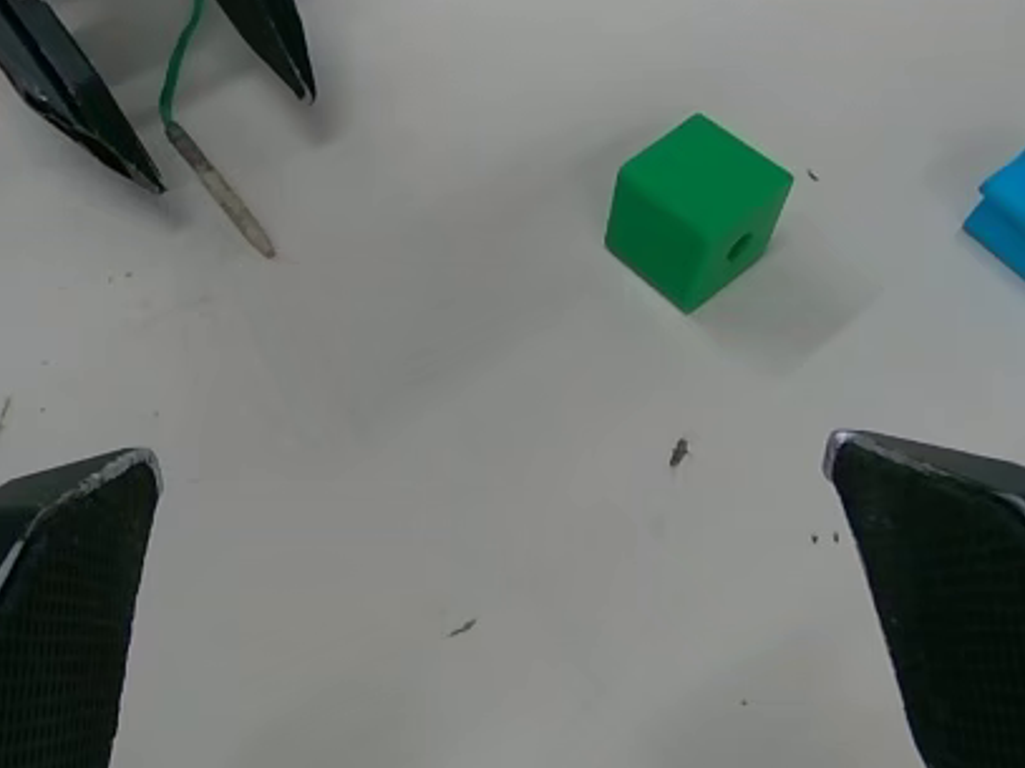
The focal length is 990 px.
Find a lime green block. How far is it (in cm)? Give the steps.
Pixel: (698, 200)
Edges: (642, 275), (744, 143)
Apparent size = √((744 − 642)² + (275 − 143)²) = 167 px
True size ≈ 3.8 cm
Depth = focal length × true size / apparent size = 990 × 3.8 / 167 = 22.5 cm
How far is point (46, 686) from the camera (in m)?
0.072
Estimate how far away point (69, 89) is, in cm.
23.6
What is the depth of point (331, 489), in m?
0.215
